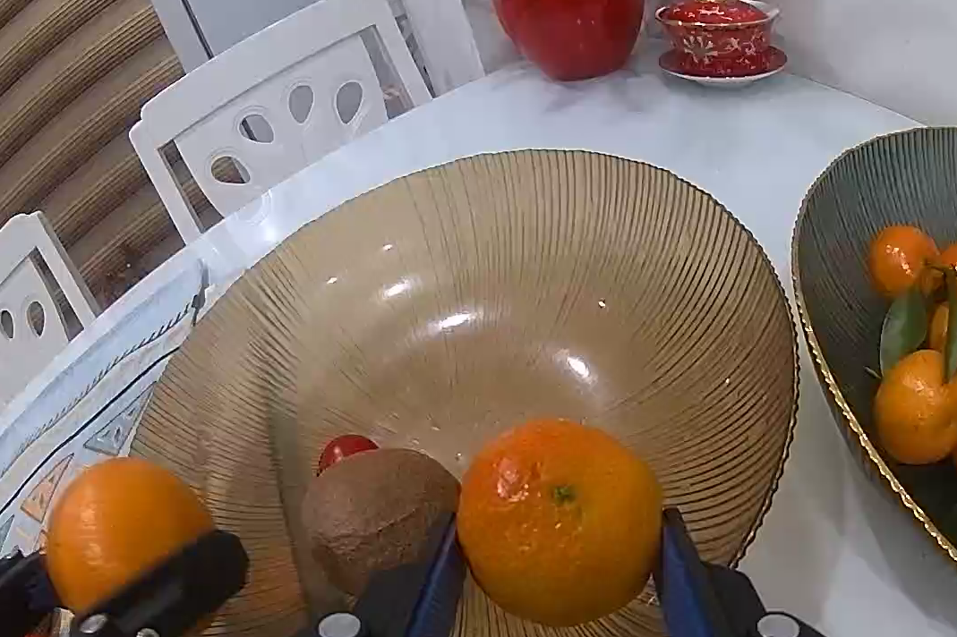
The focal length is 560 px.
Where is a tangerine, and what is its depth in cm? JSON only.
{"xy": [560, 520], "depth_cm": 10.0}
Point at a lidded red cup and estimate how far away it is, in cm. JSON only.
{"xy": [722, 28], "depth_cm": 36.5}
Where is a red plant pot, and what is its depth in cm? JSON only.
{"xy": [571, 26], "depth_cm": 44.5}
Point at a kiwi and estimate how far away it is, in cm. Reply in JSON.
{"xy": [377, 518], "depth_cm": 17.0}
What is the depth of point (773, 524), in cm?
19.0
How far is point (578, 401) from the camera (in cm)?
23.9
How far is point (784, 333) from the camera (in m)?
0.16
